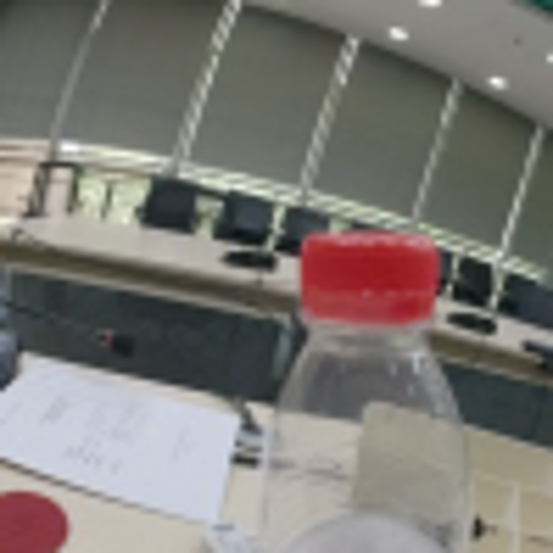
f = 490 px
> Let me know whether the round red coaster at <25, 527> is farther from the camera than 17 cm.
yes
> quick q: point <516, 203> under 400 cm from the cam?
no
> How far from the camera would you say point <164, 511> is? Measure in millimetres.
399 mm
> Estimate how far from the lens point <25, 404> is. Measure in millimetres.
503 mm
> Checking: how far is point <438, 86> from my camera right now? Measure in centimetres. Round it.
514 cm
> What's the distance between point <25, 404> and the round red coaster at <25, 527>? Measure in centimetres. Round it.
20 cm
